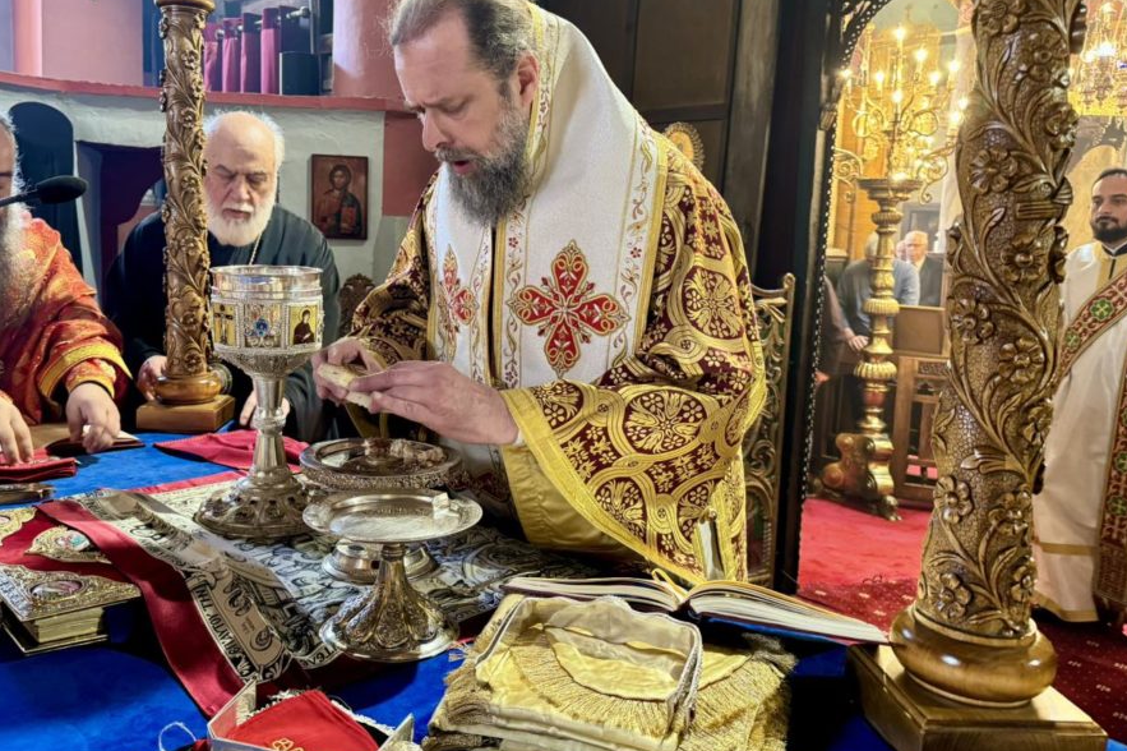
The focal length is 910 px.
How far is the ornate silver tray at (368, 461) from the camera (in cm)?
171.3
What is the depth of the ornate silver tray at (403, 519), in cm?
140.3
